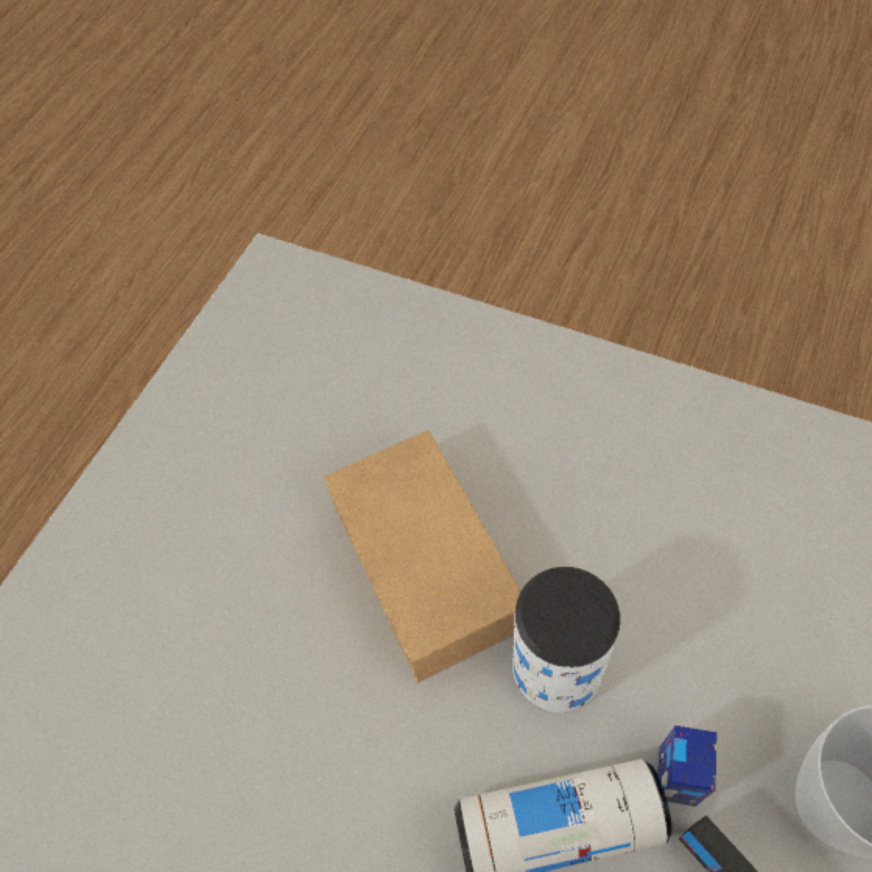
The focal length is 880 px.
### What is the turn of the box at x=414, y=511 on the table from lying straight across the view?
~64°

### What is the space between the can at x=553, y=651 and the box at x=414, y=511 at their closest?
~0.4 cm

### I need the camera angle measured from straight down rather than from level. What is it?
~31°

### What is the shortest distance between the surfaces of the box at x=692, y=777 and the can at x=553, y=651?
~5.5 cm

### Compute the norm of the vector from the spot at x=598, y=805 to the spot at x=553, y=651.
~10.8 cm

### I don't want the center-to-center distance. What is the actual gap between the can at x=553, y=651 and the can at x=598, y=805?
~4.5 cm

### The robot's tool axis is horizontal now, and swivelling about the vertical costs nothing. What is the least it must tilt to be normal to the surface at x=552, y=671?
~1°

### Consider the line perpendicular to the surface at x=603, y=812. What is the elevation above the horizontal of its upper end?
~84°

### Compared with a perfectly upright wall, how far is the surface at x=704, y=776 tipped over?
~90°

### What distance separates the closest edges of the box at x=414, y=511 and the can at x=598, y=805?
~9.1 cm

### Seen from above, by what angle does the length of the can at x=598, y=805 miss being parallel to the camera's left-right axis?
~11°

